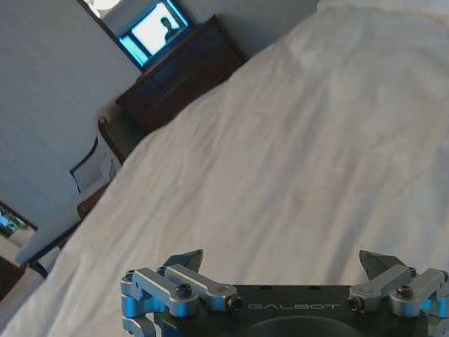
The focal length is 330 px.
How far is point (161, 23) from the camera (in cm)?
307.0
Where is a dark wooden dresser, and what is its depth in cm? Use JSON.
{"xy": [205, 57], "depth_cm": 279.7}
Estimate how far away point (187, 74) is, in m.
2.847
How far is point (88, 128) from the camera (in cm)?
348.7
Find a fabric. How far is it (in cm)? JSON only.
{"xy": [377, 132], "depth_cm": 41.4}
